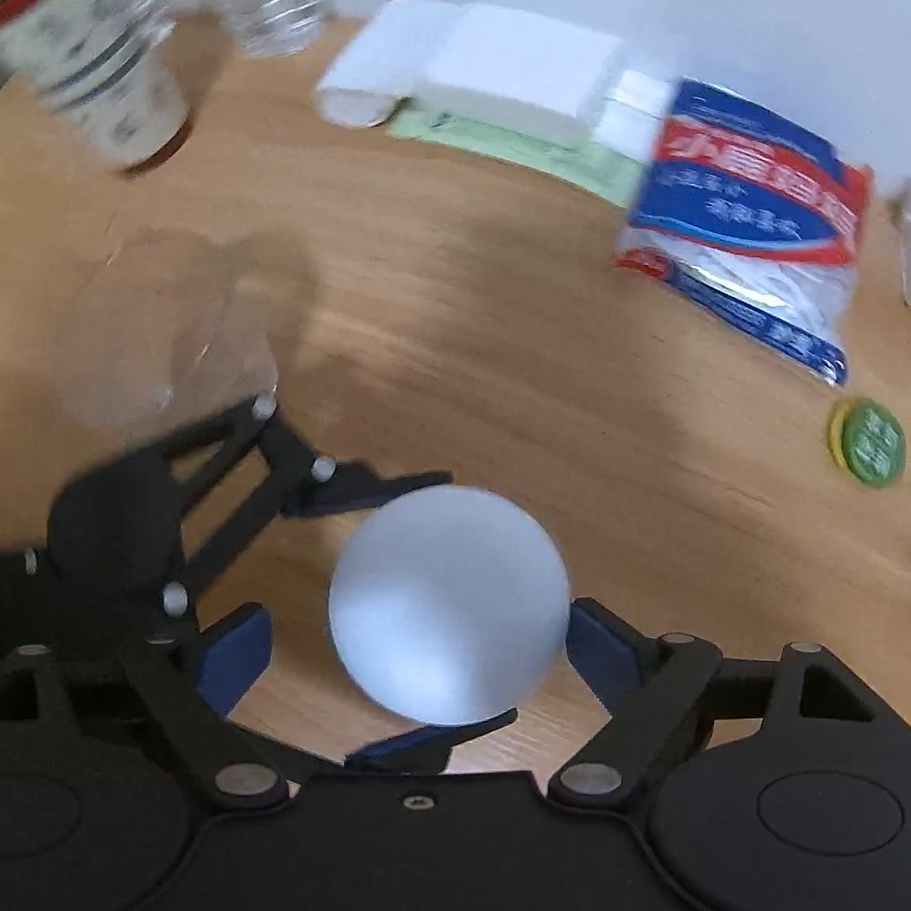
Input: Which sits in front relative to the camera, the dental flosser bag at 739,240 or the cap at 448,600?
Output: cap
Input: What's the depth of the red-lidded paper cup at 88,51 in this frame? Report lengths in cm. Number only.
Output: 21.0
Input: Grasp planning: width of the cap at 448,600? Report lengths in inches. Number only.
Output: 2.3
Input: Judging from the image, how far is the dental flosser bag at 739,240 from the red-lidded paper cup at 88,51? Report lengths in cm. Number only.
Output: 34.7
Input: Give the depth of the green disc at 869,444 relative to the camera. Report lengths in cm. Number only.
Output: 21.9
